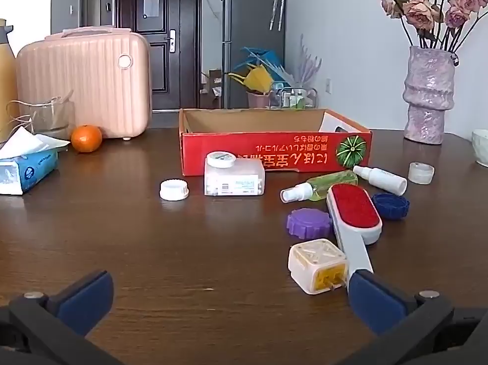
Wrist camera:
Question: Putting the blue cap at pixel column 391, row 206 and the white jar in a lunchbox without changing their sideways order in the image, on which side does the white jar end up: right or left? Return JSON.
Answer: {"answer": "left"}

Question: With the photo rotated by two full turns, is the white lid to the right or left of the blue cap at pixel column 391, row 206? Return JSON.
Answer: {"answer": "left"}

Question: Under the rule 'ignore the green spray bottle at pixel column 320, row 184 unless it is the nearer of it and the cream plug cube at pixel column 317, row 264 to the lens', is the green spray bottle at pixel column 320, row 184 ignored? Return JSON.
Answer: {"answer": "yes"}

Question: Suppose you tipped the photo onto its side so its top edge faced right. Which of the cream plug cube at pixel column 317, row 264 or the white jar would sit nearer the left edge? Return JSON.
Answer: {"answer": "the cream plug cube"}

Question: Want the green spray bottle at pixel column 320, row 184 closer to the image centre? Push it from which side, right or left? Return JSON.
Answer: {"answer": "right"}

Question: Suppose the picture is spun 180°: on which side of the white lid does the white spray bottle at pixel column 380, row 178 land, left or right? Return JSON.
Answer: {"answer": "left"}

